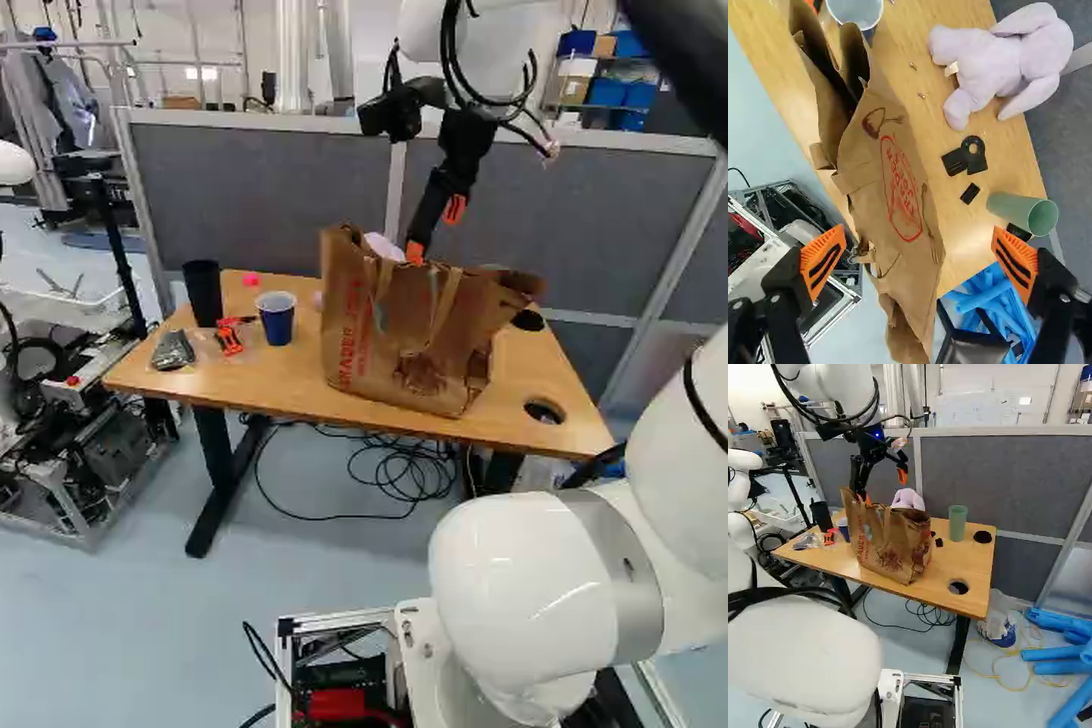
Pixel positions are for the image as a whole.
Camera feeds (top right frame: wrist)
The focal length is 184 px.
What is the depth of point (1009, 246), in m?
0.146
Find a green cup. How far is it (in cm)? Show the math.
Pixel: (1025, 214)
Edges: (1015, 224), (1029, 196)
Apparent size = √((1029 − 1015)² + (224 − 196)²) = 31 px
Real size ≈ 7.6 cm
Distance = focal length × real size / apparent size = 184 × 7.6 / 31 = 45.1 cm
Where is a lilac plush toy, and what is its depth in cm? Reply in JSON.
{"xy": [1006, 57], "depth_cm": 38.0}
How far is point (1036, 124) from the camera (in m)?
0.583
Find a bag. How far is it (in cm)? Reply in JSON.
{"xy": [888, 169], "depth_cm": 29.1}
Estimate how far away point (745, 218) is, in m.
0.472
